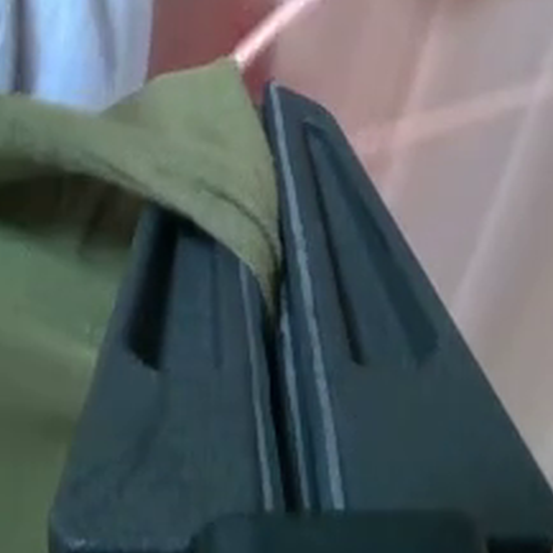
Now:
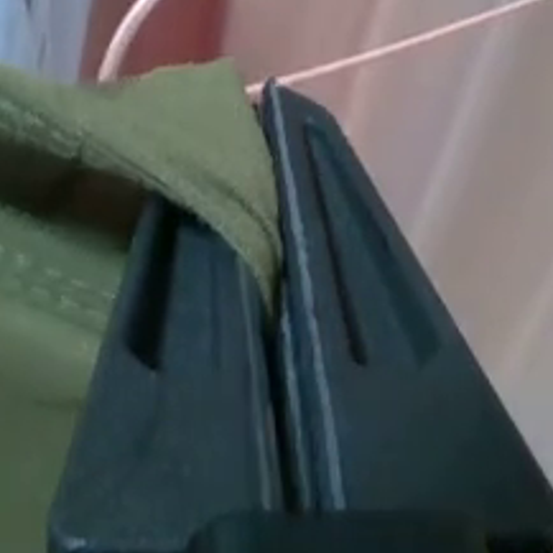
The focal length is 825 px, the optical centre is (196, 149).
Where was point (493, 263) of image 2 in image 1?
[537, 336]
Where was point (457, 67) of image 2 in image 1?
[497, 138]
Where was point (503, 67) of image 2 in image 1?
[543, 138]
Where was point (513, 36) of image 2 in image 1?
out of view
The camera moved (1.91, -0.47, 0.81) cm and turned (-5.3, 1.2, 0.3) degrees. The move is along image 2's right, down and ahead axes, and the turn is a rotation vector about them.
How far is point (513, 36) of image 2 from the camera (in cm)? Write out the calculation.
In image 1: out of view, so can't triangulate
Depth: about 55.6 cm
